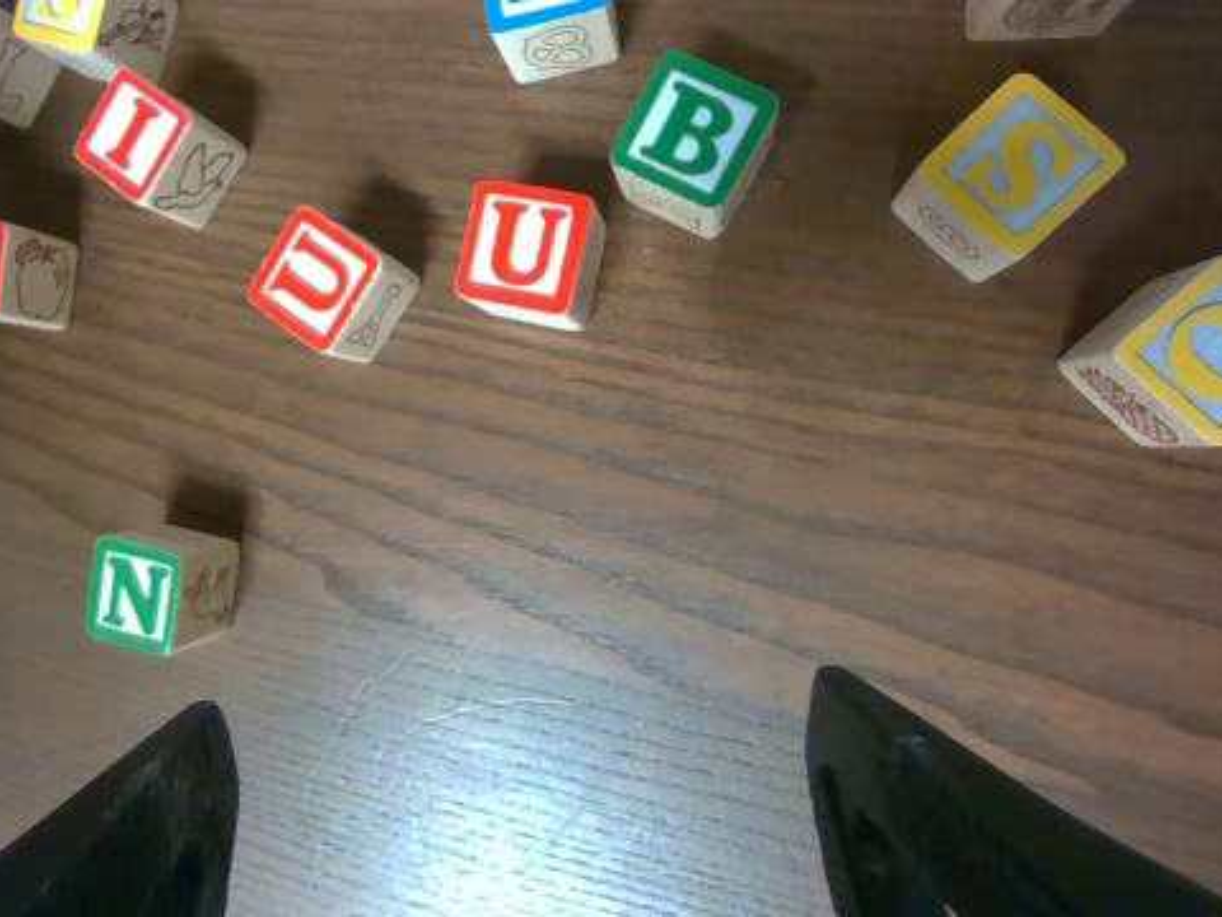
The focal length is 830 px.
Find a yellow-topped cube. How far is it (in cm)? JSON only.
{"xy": [1022, 164], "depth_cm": 17.6}
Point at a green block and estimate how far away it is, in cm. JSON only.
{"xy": [703, 115], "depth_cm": 19.3}
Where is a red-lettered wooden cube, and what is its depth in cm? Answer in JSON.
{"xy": [535, 238], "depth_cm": 20.3}
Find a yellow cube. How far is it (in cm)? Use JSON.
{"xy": [1197, 360], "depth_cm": 16.8}
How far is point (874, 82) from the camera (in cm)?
21.0
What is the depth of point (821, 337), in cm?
21.5
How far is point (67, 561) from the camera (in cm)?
27.5
